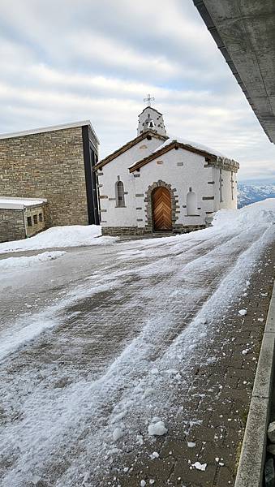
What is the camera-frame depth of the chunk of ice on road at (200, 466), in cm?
269.7
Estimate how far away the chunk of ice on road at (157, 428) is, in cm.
310.2
